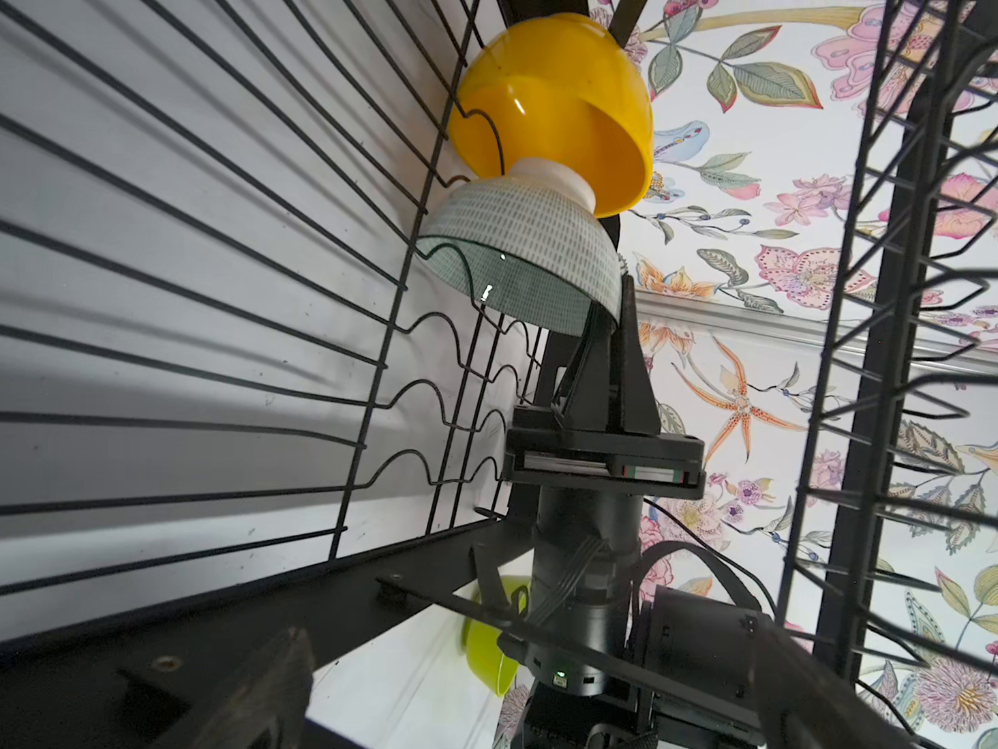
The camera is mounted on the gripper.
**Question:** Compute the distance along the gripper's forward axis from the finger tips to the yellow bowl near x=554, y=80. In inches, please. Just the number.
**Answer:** 7.1

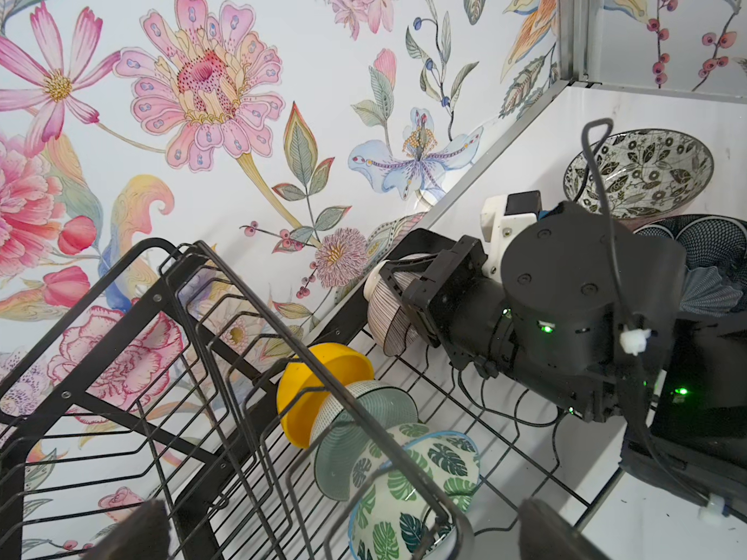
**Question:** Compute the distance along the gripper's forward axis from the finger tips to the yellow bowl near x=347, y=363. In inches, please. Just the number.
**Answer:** 9.2

